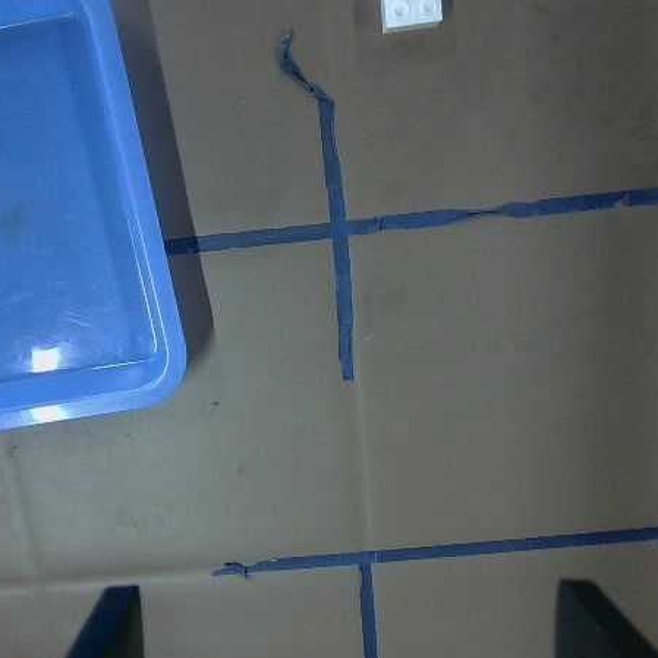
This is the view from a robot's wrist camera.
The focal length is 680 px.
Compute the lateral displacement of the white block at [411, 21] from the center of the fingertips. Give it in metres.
0.053m to the right.
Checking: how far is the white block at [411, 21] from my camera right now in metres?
0.382m.
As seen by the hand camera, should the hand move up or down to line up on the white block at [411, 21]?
Up.
